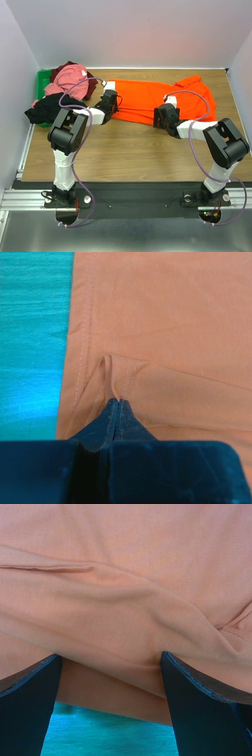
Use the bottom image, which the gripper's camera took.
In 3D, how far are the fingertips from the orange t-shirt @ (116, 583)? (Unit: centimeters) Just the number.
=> 5.3
